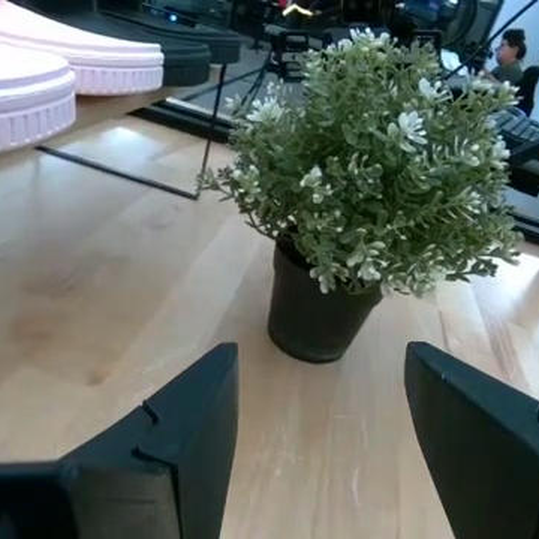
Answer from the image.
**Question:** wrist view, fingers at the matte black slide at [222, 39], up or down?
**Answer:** Up.

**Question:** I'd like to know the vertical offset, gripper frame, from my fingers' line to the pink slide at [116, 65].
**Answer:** 73 mm up.

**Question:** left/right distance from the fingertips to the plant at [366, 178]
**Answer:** 41 mm right.

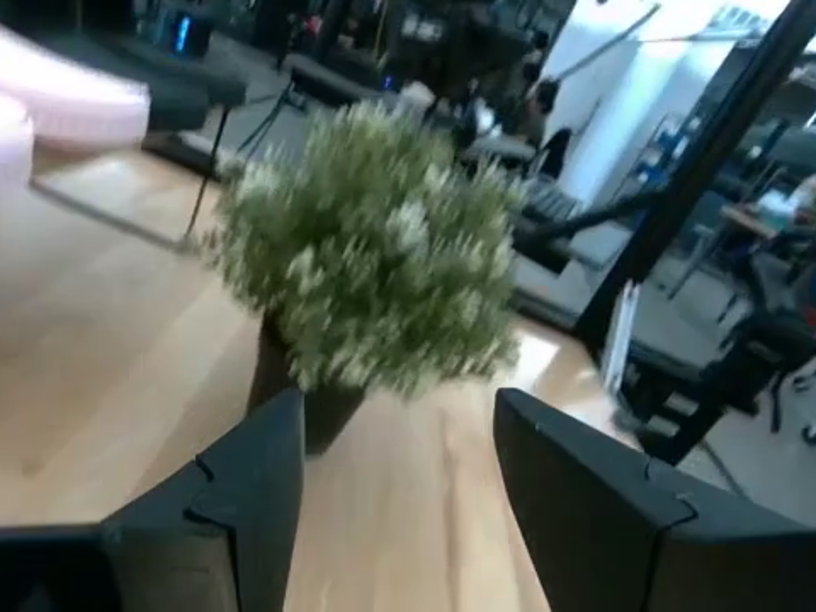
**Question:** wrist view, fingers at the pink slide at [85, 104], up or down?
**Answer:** Up.

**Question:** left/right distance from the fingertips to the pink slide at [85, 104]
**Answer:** 137 mm left.

